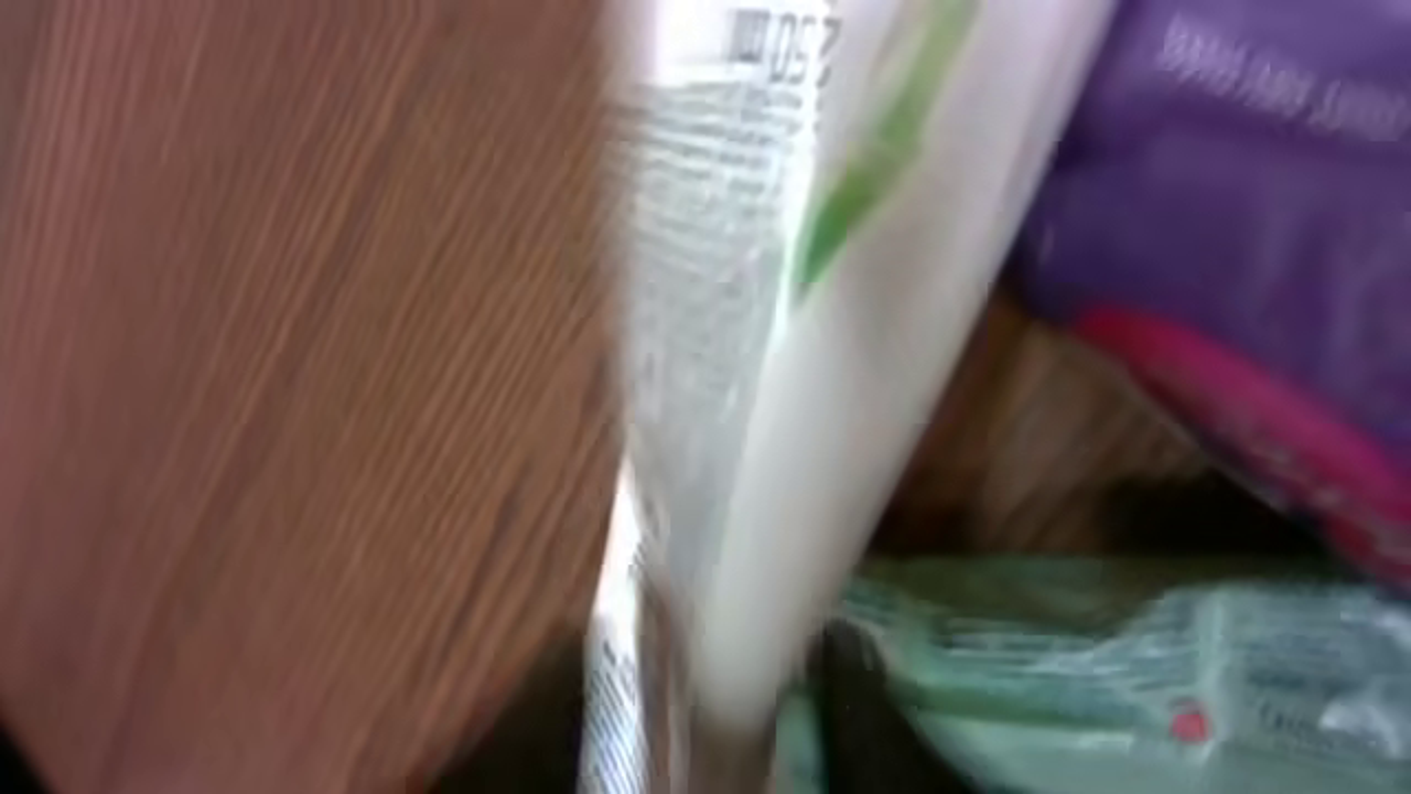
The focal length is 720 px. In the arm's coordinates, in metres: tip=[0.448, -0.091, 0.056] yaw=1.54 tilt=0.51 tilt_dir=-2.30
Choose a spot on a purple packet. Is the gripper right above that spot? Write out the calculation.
Purple packet: at (1218, 256)
Going straight down, the gripper lands at: (817, 528)
Gap right in the picture ~ 0.054 m
Gap up in the picture ~ 0.052 m
Picture right, in the arm's axes = (cos(yaw), sin(yaw)) = (cos(1.54), sin(1.54)) = (0.031, 1.000)
Picture up, in the arm's axes = (-sin(yaw), cos(yaw)) = (-1.000, 0.031)
Move = gap right * picture right + gap up * picture up = 0.054 * (0.031, 1.000) + 0.052 * (-1.000, 0.031) = (-0.050, 0.056) m
Target = tip + move = (0.448, -0.091) + (-0.050, 0.056) = (0.398, -0.035) m
Distance to move = sqrt((-0.050)**2 + 0.056**2) = 0.075 m
Lined up (within 0.02 m)? 0.075 >= 0.02, so no
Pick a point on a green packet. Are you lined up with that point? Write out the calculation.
Green packet: at (1154, 676)
Going straight down, the gripper lands at: (817, 528)
Gap right in the picture ~ 0.059 m
Gap up in the picture ~ -0.009 m
Picture right, in the arm's axes = (cos(yaw), sin(yaw)) = (cos(1.54), sin(1.54)) = (0.031, 1.000)
Picture up, in the arm's axes = (-sin(yaw), cos(yaw)) = (-1.000, 0.031)
Move = gap right * picture right + gap up * picture up = 0.059 * (0.031, 1.000) + (-0.009) * (-1.000, 0.031) = (0.011, 0.059) m
Target = tip + move = (0.448, -0.091) + (0.011, 0.059) = (0.459, -0.032) m
Distance to move = sqrt(0.011**2 + 0.059**2) = 0.060 m
Lined up (within 0.02 m)? 0.060 >= 0.02, so no
